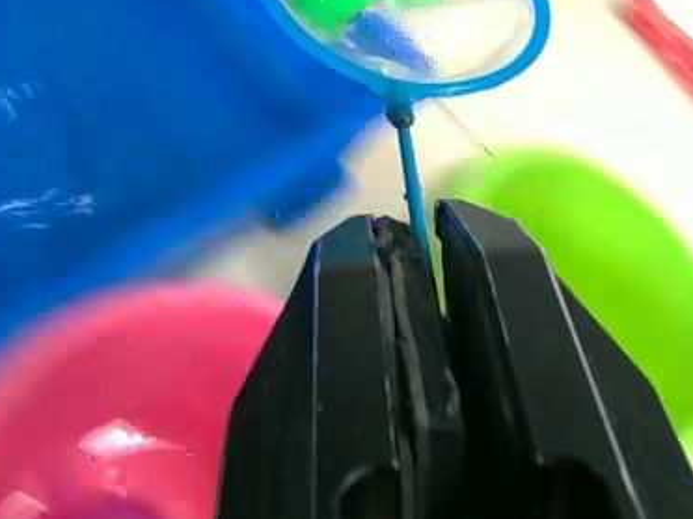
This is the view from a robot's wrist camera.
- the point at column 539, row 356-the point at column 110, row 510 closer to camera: The point at column 539, row 356
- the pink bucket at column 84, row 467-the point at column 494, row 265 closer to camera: The point at column 494, row 265
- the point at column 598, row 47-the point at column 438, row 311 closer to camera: The point at column 438, row 311
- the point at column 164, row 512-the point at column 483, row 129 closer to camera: The point at column 164, row 512
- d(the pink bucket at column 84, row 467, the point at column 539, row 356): 17.8cm
